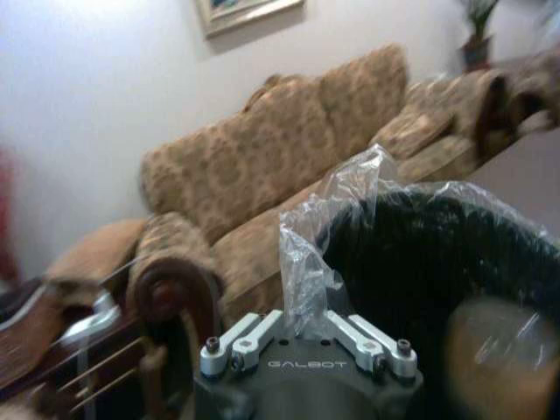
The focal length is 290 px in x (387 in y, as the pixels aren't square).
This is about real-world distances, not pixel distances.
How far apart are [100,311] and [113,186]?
0.835m

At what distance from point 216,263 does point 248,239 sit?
227 millimetres

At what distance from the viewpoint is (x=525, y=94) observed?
1.650 metres

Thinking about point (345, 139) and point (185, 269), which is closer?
point (185, 269)

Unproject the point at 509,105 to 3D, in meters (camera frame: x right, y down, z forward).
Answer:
(1.393, -0.491, 1.732)

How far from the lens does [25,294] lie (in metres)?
1.289

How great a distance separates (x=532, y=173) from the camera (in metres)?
1.063

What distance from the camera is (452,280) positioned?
0.285 meters

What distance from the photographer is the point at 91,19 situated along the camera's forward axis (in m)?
1.738

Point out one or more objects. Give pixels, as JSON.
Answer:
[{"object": "clear plastic bag", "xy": [319, 229]}]

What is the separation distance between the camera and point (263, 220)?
178.6 cm

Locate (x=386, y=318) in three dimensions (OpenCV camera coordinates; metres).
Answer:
(0.113, 0.088, 0.311)

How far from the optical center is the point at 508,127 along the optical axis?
5.956 ft

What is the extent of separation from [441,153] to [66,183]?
233.9cm

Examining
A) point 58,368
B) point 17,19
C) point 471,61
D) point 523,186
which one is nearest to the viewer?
point 523,186

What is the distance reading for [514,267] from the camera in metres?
0.256

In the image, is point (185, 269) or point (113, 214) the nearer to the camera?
point (185, 269)

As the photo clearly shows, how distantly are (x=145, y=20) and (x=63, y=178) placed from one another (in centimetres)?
92.8
